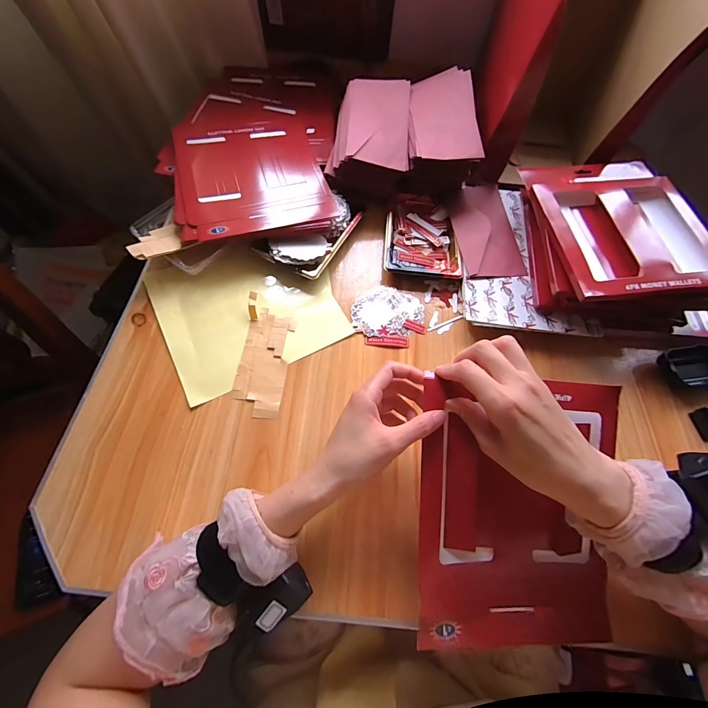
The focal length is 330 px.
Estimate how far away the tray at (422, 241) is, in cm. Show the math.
Edge pixels: (423, 196), (423, 275)
Real span ≈ 12.2 cm
Span in pixels = 275 − 196 = 79 px
Distance = focal length × real span / span in pixels = 330 × 12.2 / 79 = 51.0 cm
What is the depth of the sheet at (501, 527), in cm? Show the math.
Edge pixels: (547, 381), (545, 644)
Real span ≈ 25.0 cm
Span in pixels = √((547 − 545)² + (644 − 381)²) = 263 px
Distance = focal length × real span / span in pixels = 330 × 25.0 / 263 = 31.4 cm
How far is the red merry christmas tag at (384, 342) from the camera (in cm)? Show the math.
Edge pixels: (365, 342), (409, 342)
Real span ≈ 5.9 cm
Span in pixels = 409 − 365 = 44 px
Distance = focal length × real span / span in pixels = 330 × 5.9 / 44 = 44.3 cm
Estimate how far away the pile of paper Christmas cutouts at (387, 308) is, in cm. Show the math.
Edge pixels: (350, 311), (424, 311)
Real span ≈ 10.2 cm
Span in pixels = 424 − 350 = 74 px
Distance = focal length × real span / span in pixels = 330 × 10.2 / 74 = 45.5 cm
